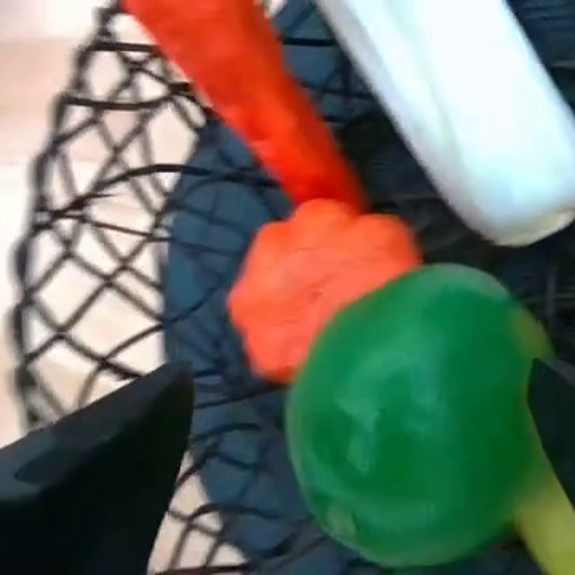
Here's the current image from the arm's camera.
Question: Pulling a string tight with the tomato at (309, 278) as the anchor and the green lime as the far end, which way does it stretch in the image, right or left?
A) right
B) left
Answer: A) right

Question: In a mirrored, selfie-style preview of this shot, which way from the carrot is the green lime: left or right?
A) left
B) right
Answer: A) left

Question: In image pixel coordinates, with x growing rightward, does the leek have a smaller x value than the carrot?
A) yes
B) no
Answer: B) no

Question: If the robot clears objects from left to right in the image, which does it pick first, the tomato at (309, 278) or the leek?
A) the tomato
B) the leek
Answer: A) the tomato

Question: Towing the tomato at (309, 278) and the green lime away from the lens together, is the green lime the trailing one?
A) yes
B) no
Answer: A) yes

